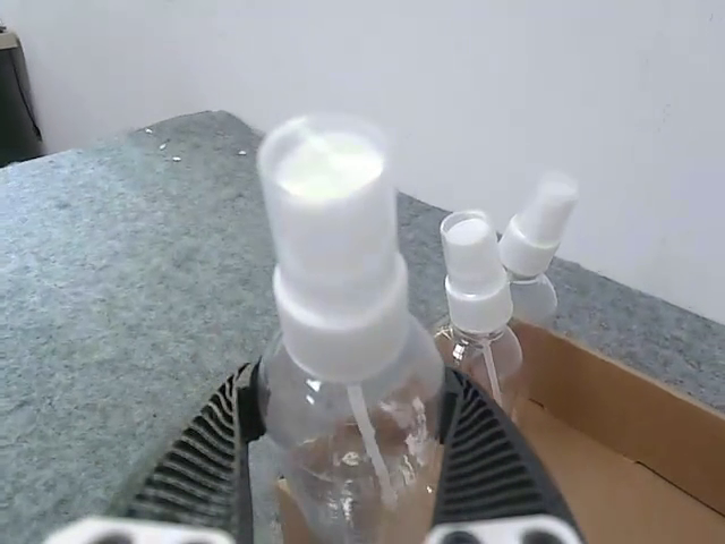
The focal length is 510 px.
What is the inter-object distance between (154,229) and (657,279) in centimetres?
39.5

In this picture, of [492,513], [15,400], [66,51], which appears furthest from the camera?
[66,51]

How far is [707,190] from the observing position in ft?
1.089

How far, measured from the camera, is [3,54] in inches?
38.08

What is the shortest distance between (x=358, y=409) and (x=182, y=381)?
23.0 cm

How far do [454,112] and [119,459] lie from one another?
13.44 inches

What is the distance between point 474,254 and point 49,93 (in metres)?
1.048

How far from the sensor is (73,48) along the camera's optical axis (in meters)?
0.806

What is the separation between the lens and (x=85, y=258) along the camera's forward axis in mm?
389

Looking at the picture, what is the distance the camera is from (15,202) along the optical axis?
0.451 meters

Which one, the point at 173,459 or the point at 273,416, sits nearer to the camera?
the point at 173,459

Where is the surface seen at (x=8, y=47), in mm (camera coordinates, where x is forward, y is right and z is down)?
(945, -683, -422)

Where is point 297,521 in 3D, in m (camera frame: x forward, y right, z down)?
(0.193, -0.029, 0.093)

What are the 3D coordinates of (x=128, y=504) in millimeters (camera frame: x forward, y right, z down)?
(78, -37, 35)

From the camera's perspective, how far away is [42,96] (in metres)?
0.970

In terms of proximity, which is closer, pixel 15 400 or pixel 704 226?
pixel 15 400

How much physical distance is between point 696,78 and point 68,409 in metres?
0.411

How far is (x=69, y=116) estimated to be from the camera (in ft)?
3.030

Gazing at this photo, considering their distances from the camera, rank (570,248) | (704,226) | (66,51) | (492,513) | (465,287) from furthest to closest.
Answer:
(66,51), (570,248), (704,226), (465,287), (492,513)

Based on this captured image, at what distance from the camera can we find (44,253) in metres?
0.393

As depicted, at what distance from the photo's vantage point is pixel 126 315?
13.46 inches

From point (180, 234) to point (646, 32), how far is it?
0.363m

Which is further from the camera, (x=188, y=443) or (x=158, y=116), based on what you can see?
(x=158, y=116)
